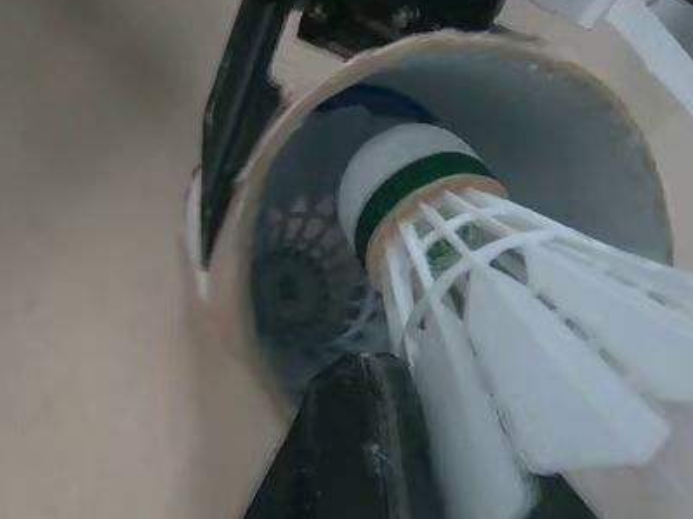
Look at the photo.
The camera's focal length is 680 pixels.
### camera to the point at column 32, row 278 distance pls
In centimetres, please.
18.7

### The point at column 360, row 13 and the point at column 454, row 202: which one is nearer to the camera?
point at column 454, row 202

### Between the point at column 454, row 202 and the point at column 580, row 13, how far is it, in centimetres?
4.1

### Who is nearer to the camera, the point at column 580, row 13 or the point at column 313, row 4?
point at column 580, row 13

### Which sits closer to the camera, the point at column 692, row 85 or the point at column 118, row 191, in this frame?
point at column 118, row 191

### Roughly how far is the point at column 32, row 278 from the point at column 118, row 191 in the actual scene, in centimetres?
4.2

